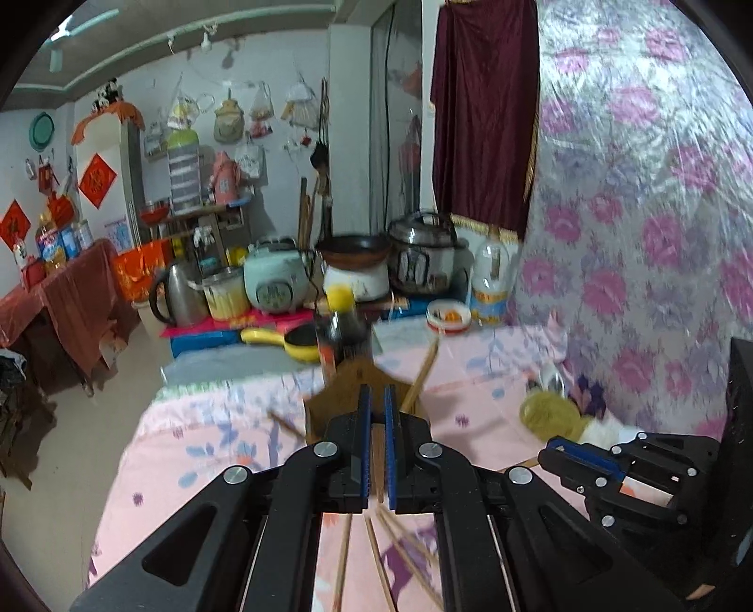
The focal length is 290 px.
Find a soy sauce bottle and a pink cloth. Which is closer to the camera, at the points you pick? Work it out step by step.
Soy sauce bottle: at (343, 332), depth ≈ 36.5 cm
Pink cloth: at (194, 432), depth ≈ 45.0 cm
Comparison: 36.5 < 45.0
Answer: soy sauce bottle
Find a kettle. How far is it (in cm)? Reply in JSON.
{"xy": [187, 304], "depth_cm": 83.6}
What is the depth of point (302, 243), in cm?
230.1
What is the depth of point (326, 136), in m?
1.911
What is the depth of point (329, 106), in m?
1.709
